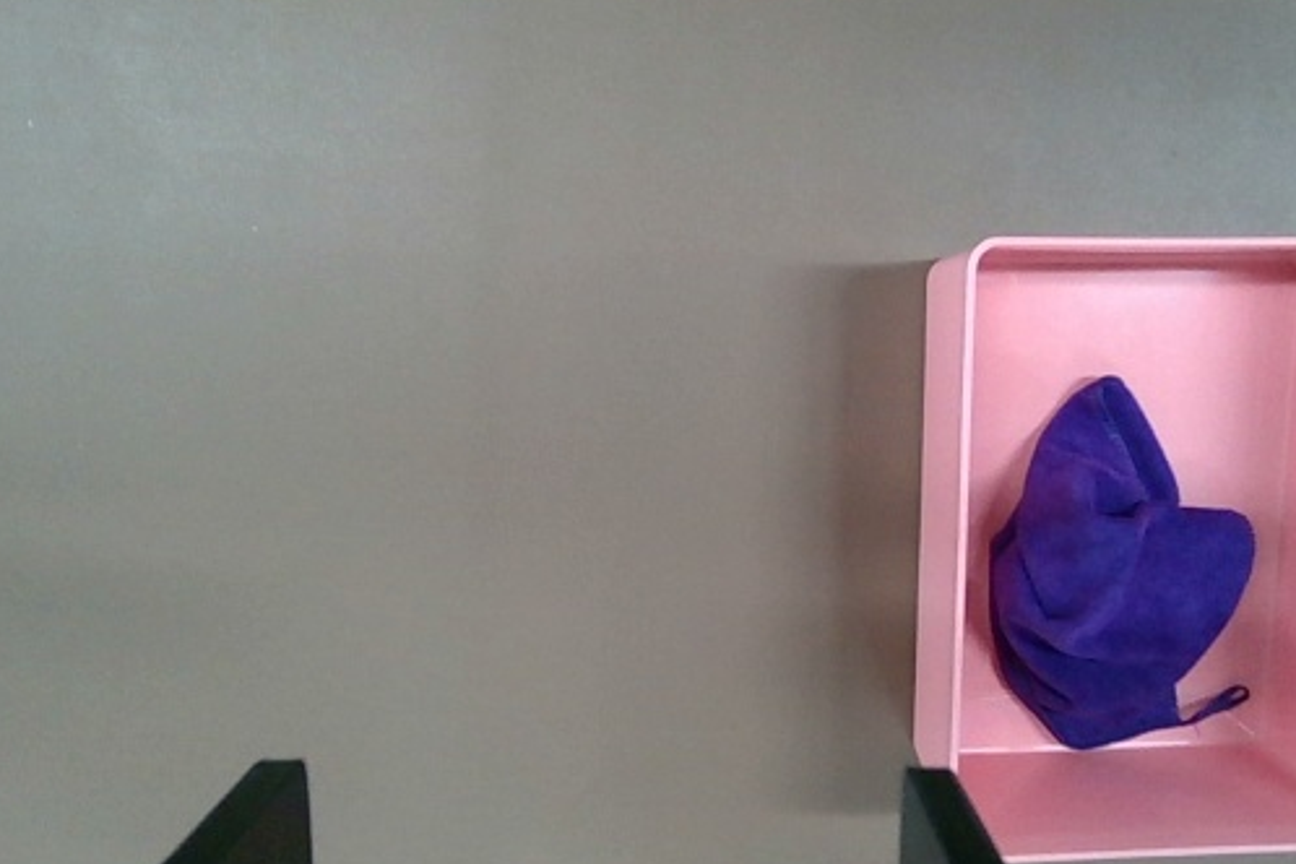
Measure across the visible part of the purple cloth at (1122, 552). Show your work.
True span: about 21.7 cm
Opposite edges: (1122, 383), (1122, 737)
Span in pixels = 737 - 383 = 354 px
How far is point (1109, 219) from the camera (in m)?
0.57
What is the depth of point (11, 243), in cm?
54.6
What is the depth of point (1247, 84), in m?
0.57
